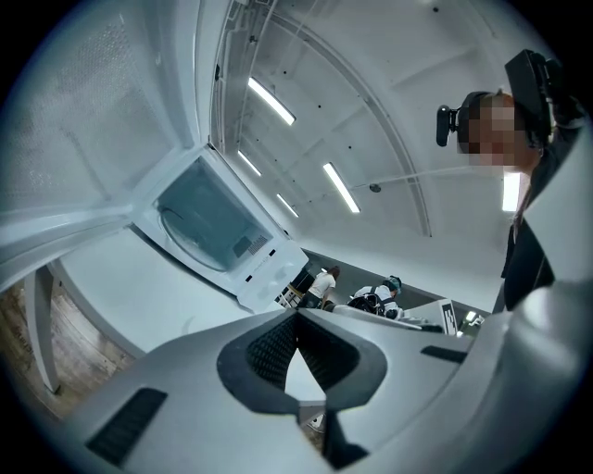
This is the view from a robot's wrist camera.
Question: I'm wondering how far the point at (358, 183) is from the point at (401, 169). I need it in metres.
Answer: About 1.14 m.

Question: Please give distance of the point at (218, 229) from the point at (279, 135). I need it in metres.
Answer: About 4.03 m.

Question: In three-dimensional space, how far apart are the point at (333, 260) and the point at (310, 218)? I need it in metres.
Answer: About 2.19 m.

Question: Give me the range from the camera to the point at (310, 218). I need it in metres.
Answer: About 5.22 m.

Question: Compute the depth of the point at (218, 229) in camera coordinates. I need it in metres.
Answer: About 0.51 m.

